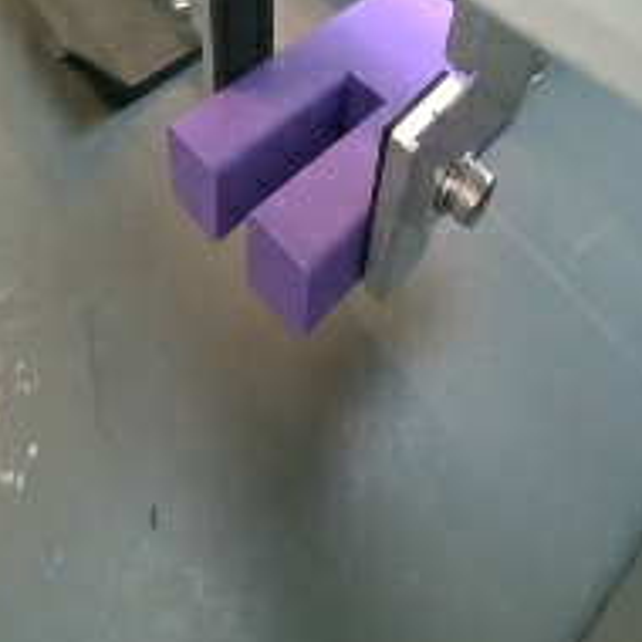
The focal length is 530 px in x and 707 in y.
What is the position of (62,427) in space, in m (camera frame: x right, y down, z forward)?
(-0.094, 0.029, 0.187)

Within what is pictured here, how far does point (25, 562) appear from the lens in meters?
0.167

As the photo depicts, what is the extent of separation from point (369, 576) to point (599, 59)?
14.4cm

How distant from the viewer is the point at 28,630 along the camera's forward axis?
0.526ft

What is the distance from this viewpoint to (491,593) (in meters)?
0.181

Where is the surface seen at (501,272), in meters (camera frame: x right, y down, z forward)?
(0.077, -0.016, 0.234)

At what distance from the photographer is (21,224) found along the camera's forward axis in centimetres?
22.0

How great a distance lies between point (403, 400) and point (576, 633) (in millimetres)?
77

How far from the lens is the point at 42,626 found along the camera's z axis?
16.1 centimetres

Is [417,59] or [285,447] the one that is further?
[285,447]

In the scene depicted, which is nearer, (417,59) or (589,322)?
(417,59)

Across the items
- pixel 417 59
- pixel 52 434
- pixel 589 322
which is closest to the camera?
pixel 417 59

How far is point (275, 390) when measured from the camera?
0.202 m

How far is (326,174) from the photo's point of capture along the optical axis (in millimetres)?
132

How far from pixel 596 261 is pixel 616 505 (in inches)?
3.26

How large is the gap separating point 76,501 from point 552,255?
0.208 m

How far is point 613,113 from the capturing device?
0.282m

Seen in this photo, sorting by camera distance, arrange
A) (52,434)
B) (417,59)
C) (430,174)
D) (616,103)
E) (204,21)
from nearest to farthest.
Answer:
(430,174)
(204,21)
(417,59)
(52,434)
(616,103)

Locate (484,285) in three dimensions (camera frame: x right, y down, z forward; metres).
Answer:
(0.069, -0.011, 0.231)

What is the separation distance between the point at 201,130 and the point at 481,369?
0.438ft

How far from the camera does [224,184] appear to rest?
133 millimetres

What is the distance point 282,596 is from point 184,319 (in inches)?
3.44

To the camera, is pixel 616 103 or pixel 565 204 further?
pixel 616 103
